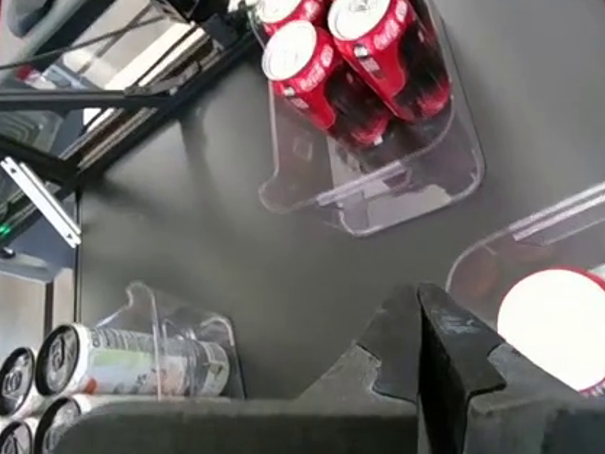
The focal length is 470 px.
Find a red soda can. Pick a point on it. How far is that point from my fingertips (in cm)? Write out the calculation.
Where the fingertips would meet: pixel (412, 308), depth ≈ 10.9 cm
Red soda can: pixel (315, 80), depth ≈ 38.0 cm
Forward = object depth - fingertip depth = 38.0 - 10.9 = 27.1 cm
Right of the fingertips ≈ -5.2 cm
Down from the fingertips ≈ -13.7 cm
Total distance = √(forward² + right² + down²) = √(27.1² + (-5.2)² + (-13.7)²) = 30.8 cm
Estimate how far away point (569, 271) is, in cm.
21.9
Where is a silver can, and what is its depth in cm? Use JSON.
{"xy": [21, 402], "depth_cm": 36.2}
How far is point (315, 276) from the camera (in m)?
0.46
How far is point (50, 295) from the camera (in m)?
2.38
